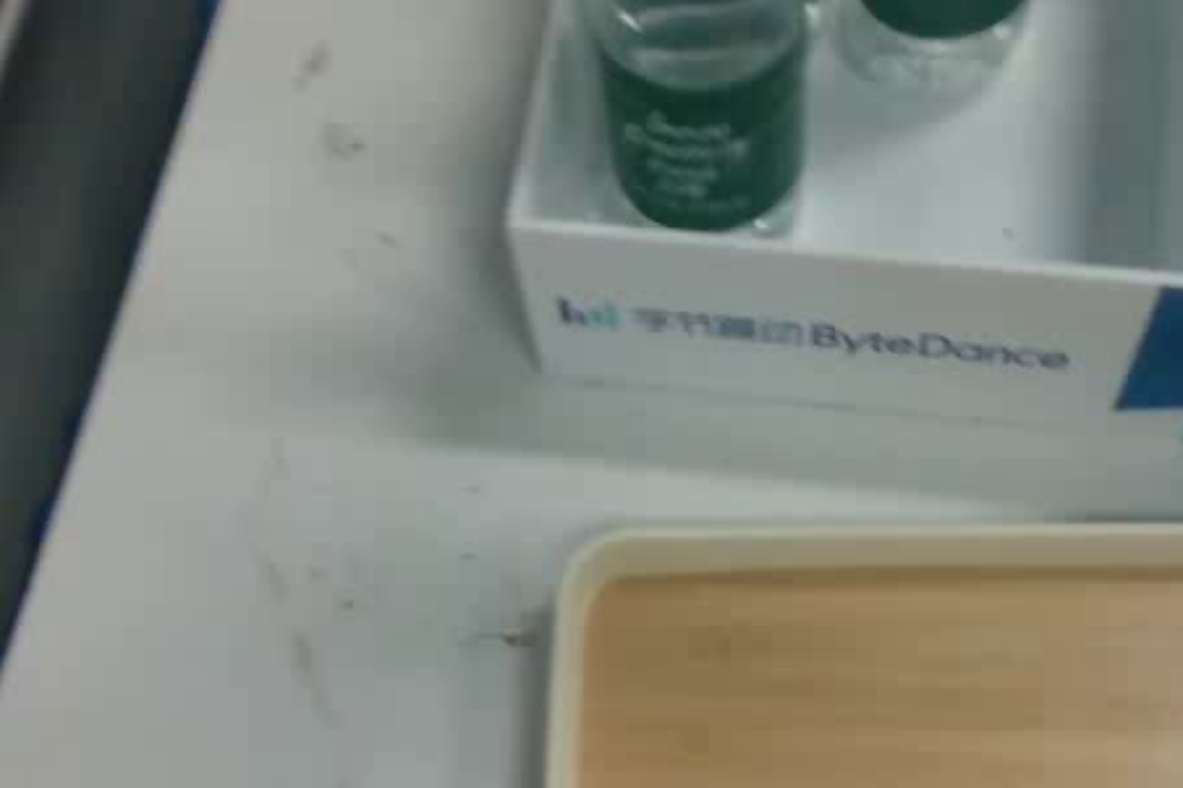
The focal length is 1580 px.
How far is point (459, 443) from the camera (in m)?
0.506
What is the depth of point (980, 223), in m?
0.525
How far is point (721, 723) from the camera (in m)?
0.463
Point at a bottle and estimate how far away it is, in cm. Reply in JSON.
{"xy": [700, 35], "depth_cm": 41.8}
